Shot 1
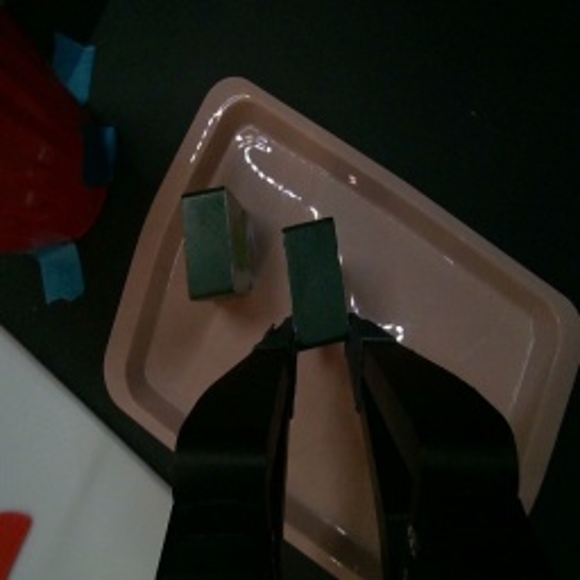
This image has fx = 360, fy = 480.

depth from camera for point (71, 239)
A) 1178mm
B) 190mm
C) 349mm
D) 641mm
B
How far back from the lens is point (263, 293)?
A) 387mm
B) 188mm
B
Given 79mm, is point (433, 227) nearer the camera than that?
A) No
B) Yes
A
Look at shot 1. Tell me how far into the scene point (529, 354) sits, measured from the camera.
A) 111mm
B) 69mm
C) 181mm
C
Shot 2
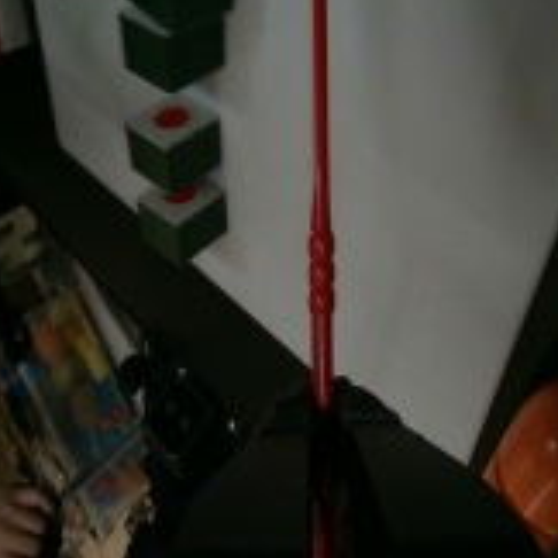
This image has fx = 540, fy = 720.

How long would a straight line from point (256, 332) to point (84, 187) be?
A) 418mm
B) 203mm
B
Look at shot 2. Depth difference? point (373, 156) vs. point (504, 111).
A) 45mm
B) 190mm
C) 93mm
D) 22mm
A
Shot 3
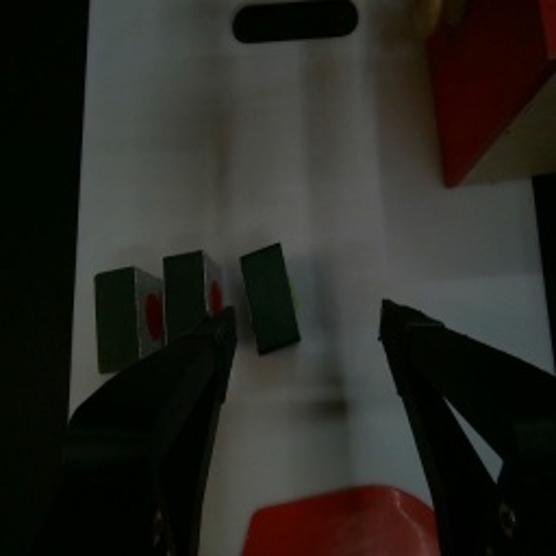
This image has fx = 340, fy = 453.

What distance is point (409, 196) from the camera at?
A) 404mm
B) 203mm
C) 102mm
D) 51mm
B
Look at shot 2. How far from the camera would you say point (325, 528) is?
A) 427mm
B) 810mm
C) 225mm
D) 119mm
D
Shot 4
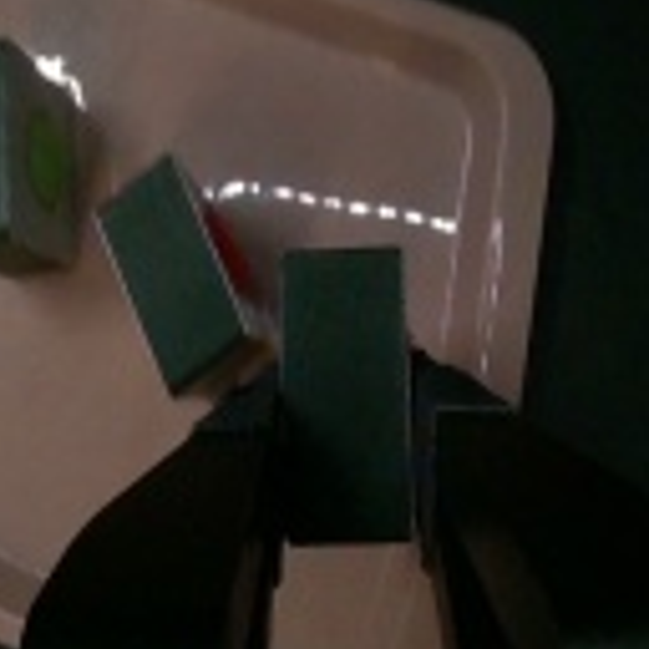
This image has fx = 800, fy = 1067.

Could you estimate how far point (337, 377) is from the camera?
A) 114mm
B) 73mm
A
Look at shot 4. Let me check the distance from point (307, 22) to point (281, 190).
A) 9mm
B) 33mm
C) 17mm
B
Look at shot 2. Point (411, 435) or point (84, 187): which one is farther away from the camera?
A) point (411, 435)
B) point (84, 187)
B
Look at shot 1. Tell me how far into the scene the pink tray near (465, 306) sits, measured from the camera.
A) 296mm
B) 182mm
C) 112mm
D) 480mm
B
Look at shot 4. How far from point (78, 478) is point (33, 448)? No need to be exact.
15mm.
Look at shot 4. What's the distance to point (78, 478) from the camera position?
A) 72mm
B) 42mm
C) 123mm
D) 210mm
D
